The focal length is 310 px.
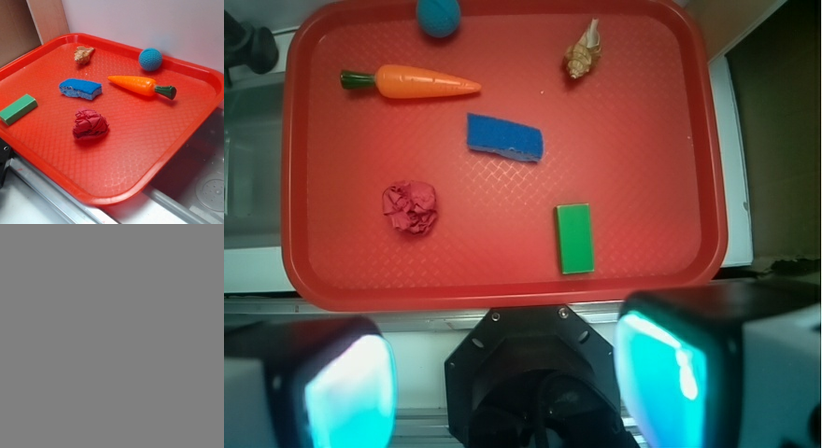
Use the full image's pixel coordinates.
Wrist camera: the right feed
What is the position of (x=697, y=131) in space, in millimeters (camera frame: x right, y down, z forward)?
(174, -89, 273)

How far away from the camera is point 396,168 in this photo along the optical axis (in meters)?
0.276

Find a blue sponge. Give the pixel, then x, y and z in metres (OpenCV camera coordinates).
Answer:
[504, 136], at (-0.004, -0.080, 0.269)

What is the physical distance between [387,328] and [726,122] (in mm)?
372

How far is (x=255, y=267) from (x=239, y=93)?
0.185 meters

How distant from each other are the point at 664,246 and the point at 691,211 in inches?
1.62

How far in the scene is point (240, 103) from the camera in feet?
0.967

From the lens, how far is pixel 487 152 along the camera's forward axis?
0.906ft

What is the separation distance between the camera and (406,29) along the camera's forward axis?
0.283 metres

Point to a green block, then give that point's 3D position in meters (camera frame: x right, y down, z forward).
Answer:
(574, 239), at (0.055, 0.009, 0.260)

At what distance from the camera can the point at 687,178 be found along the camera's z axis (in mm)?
276

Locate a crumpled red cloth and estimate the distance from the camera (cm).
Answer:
(410, 208), 25.8 cm

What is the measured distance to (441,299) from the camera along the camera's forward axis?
25.5cm

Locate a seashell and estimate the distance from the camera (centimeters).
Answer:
(583, 55), 26.3 centimeters

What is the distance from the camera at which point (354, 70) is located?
0.922 feet

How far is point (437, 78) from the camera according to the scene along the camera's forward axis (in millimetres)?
268

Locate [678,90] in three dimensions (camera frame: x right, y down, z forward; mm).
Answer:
(161, -131, 281)

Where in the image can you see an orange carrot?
[416,83]

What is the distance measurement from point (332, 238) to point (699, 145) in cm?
34.3

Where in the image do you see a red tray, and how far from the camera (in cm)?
(317, 242), 27.2 cm
